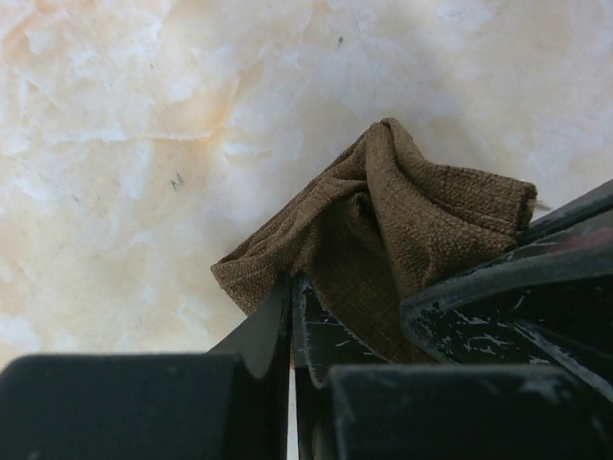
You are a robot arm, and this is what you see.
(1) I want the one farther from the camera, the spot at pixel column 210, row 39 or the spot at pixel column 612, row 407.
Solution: The spot at pixel column 210, row 39.
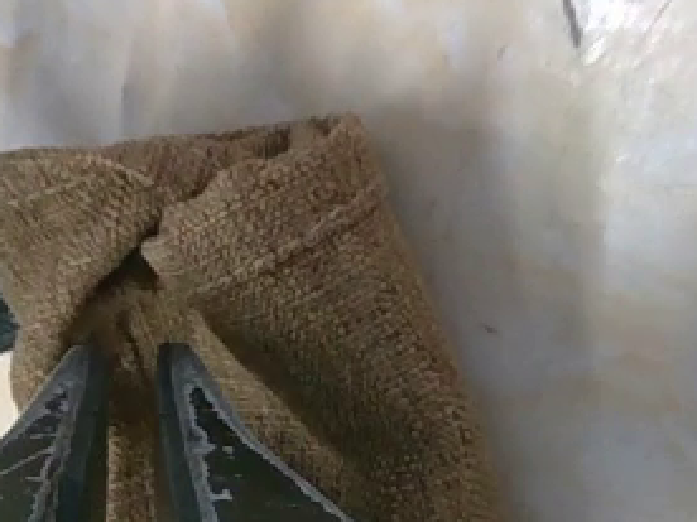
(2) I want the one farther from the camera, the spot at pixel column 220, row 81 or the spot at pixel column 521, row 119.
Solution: The spot at pixel column 220, row 81.
